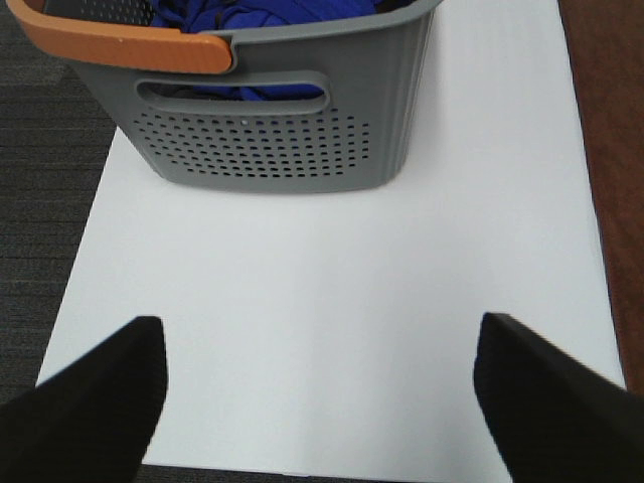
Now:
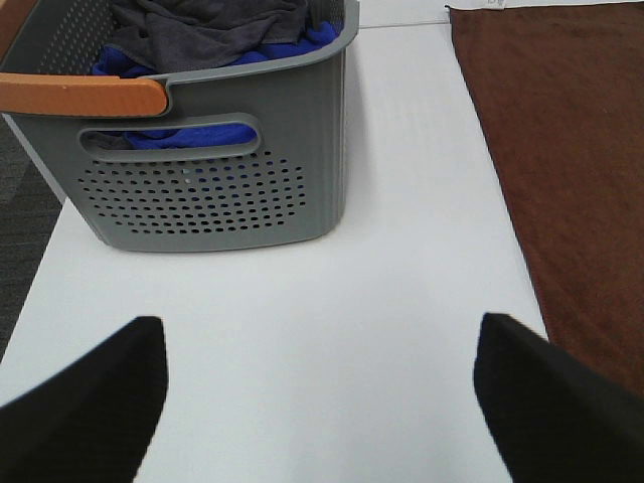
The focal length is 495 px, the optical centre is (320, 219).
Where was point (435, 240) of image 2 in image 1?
[502, 200]
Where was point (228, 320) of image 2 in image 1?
[282, 268]
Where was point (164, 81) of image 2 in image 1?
[229, 38]
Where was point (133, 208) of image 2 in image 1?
[189, 151]
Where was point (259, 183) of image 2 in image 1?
[321, 137]
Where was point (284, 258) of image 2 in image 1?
[340, 206]
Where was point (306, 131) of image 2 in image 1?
[379, 90]
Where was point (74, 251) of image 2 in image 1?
[131, 180]
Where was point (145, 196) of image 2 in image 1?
[202, 142]
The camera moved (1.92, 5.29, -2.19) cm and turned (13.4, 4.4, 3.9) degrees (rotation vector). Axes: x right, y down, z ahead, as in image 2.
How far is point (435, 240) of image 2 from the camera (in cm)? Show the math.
Same point in image 1: (502, 200)
Lens distortion: small
With the camera's turn undone = (502, 200) rotated by (-13.4, -4.4, -3.9) degrees = (465, 305)
Shift in y = 305 - 240 = 65 px
Pixels from centre = 305 - 219 = 86 px
Depth = (focal length * move down - pixels from centre * move ahead) / shift = (495 * 5.29 - 86 * (-2.19)) / 65 = (2618.55 - (-188.34)) / 65 = 2806.89 / 65 = 43.2 cm
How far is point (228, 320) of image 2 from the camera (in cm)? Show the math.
Same point in image 1: (282, 268)
Lens distortion: small
With the camera's turn undone = (282, 268) rotated by (-13.4, -4.4, -3.9) degrees = (248, 395)
Shift in y = 395 - 320 = 75 px
Pixels from centre = 395 - 219 = 176 px
Depth = (focal length * move down - pixels from centre * move ahead) / shift = (495 * 5.29 - 176 * (-2.19)) / 75 = (2618.55 - (-385.44)) / 75 = 3003.99 / 75 = 40.1 cm
